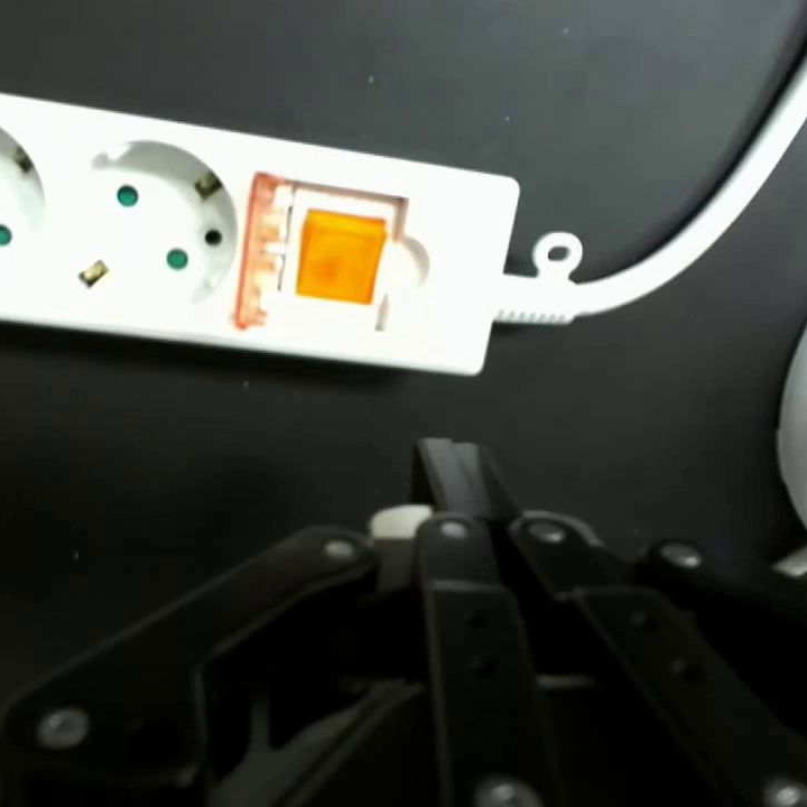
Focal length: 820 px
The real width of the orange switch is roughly 0.7 inches.
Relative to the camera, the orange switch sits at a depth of 7.6 inches.
